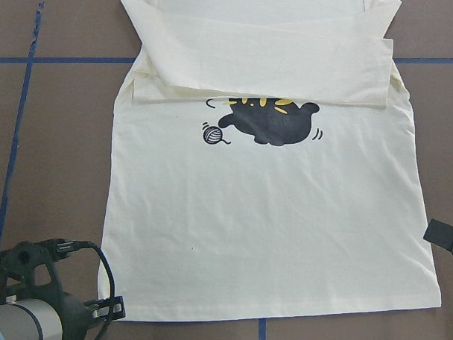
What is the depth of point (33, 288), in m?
0.574
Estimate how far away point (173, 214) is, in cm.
80.1
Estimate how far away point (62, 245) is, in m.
0.591
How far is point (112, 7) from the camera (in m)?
0.934
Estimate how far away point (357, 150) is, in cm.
83.4
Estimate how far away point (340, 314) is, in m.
0.753
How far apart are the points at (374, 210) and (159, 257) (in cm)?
33.3
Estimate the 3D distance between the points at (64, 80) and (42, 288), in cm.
41.5
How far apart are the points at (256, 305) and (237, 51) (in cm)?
41.3
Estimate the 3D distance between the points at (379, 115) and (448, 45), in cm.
18.8
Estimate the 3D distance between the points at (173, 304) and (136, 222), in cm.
13.5
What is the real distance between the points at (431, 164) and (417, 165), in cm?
2.2
